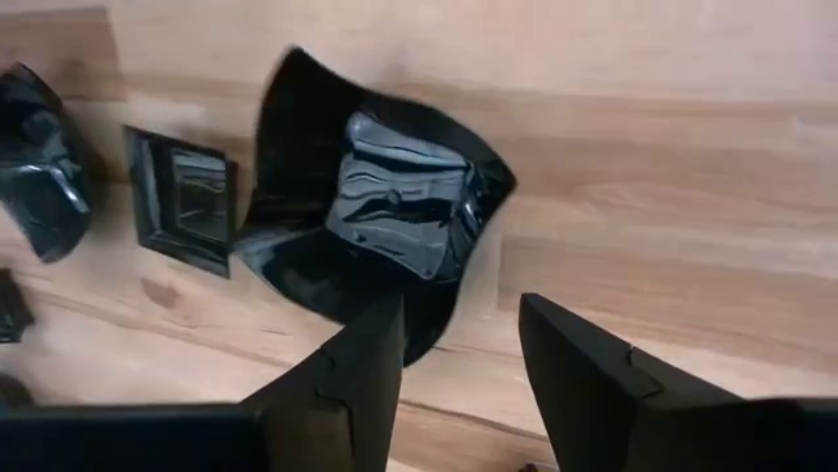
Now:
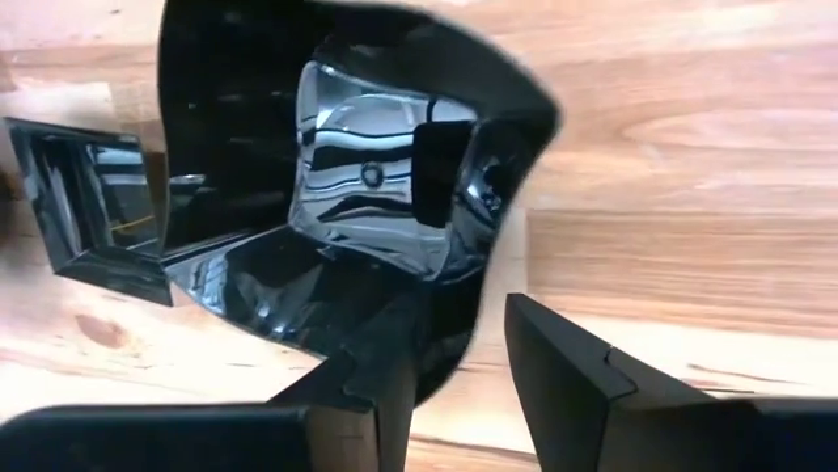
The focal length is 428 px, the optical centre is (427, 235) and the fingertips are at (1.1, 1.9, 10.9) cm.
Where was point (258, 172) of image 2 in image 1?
[310, 187]
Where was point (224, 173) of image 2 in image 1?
[288, 186]
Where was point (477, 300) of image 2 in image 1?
[455, 297]
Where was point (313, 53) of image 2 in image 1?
[359, 105]
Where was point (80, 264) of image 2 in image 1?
[159, 239]
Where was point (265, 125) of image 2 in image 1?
[322, 156]
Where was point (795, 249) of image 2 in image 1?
[684, 283]
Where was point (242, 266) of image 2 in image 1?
[292, 255]
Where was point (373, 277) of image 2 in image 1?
[385, 273]
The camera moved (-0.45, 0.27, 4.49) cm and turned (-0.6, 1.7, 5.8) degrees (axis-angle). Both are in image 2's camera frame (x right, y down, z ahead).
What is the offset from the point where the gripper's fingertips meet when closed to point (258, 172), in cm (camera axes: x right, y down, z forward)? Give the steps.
Same point in image 1: (310, 187)
Lens distortion: small
Without the rotation = (310, 187) rotated by (0.6, -1.7, -5.8) degrees = (292, 195)
Parallax in x = 292 − 258 = 34 px
Pixels from centre = 292 − 427 = -135 px
Depth = (focal length × move right − pixels from centre × move ahead) ÷ parallax = (428 × (-0.45) − (-135) × 4.49) ÷ 34 = (-192.6 − (-606.15)) ÷ 34 = 413.55 ÷ 34 = 12.2 cm
Right of the camera = (x − centre x) × depth ÷ focal length = (258 − 427) × 12.2 ÷ 428 = -4.8 cm
Down from the camera = (y − centre y) × depth ÷ focal length = (172 − 235) × 12.2 ÷ 428 = -1.8 cm
Offset = (right, down, depth) − fingertips = (-4.8, -1.8, 12.2) − (1.1, 1.9, 10.9) = (-5.9, -3.7, 1.3) cm
If I closed now, would that point be between the fingertips? no
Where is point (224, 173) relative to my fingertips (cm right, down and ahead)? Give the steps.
Same point in image 1: (288, 186)
Lens distortion: small
Without the rotation = (288, 186) rotated by (0.6, -1.7, -5.8) degrees = (269, 196)
Parallax in x = 269 − 224 = 45 px
Pixels from centre = 269 − 427 = -158 px
Depth = (focal length × move right − pixels from centre × move ahead) ÷ parallax = (428 × (-0.45) − (-158) × 4.49) ÷ 45 = (-192.6 − (-709.42)) ÷ 45 = 516.82 ÷ 45 = 11.5 cm
Right of the camera = (x − centre x) × depth ÷ focal length = (224 − 427) × 11.5 ÷ 428 = -5.5 cm
Down from the camera = (y − centre y) × depth ÷ focal length = (173 − 235) × 11.5 ÷ 428 = -1.7 cm
Offset = (right, down, depth) − fingertips = (-5.5, -1.7, 11.5) − (1.1, 1.9, 10.9) = (-6.6, -3.6, 0.6) cm
If I closed now, would that point be between the fingertips? no
